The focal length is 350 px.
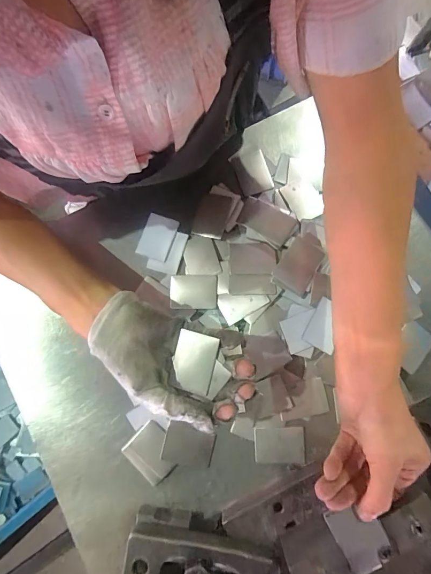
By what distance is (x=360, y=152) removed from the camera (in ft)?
0.790

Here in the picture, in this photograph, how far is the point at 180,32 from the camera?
202mm

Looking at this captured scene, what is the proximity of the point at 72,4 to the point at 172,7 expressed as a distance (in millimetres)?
57

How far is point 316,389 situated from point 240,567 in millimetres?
167

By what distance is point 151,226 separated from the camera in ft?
1.260

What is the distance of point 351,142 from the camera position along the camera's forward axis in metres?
0.241

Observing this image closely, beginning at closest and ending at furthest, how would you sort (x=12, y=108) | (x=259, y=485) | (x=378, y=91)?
(x=12, y=108) → (x=378, y=91) → (x=259, y=485)

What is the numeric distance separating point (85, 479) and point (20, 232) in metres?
0.246

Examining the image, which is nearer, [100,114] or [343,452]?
[100,114]

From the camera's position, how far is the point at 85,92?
22.2 cm

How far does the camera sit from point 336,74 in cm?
22.4

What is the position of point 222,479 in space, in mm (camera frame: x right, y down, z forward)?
(7, 189, 341)

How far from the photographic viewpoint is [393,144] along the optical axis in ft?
0.786

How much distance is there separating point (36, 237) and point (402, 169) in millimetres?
298

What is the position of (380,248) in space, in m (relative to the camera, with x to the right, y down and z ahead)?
(0.116, -0.027, 0.246)

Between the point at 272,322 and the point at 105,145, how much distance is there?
0.217 meters

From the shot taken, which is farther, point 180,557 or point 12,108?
point 180,557

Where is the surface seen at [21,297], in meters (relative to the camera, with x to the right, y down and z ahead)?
(-0.209, 0.011, 0.376)

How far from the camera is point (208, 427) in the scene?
26.2cm

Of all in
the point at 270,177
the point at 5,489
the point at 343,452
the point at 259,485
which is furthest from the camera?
the point at 5,489

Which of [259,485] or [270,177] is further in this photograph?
[270,177]

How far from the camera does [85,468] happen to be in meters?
0.350

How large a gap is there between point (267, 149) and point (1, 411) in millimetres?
578
